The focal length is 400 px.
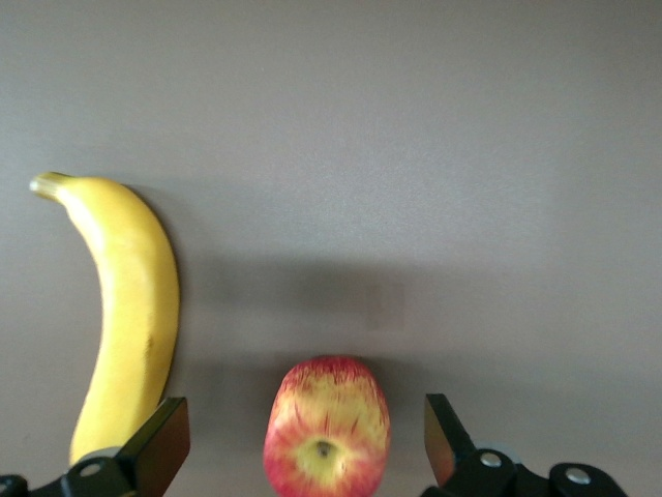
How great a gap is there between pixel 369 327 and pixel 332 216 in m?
0.07

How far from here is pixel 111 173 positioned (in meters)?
0.25

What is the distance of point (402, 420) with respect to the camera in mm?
249

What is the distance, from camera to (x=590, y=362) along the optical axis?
0.789ft

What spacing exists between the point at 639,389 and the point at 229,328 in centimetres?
25.3

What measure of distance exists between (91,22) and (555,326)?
342 millimetres

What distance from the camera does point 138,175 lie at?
0.827 feet

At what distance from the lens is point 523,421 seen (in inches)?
9.62

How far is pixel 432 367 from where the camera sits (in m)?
0.25

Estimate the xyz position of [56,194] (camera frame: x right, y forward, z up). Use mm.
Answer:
(-166, 237, 35)

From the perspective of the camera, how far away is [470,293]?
243 mm

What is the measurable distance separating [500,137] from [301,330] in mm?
168

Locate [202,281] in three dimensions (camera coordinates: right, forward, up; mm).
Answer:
(-83, 253, -18)

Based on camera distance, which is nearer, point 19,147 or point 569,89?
point 569,89

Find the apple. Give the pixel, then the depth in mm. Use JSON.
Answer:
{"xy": [326, 431], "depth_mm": 195}

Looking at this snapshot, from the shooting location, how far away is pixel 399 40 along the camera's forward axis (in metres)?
0.24
